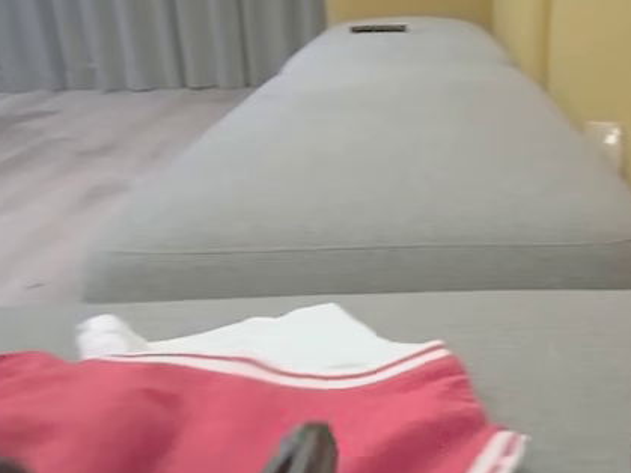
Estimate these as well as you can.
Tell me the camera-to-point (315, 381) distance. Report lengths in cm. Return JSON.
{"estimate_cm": 30.6}
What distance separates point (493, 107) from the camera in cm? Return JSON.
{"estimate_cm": 108.0}
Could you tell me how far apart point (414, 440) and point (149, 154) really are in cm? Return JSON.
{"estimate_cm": 244.8}
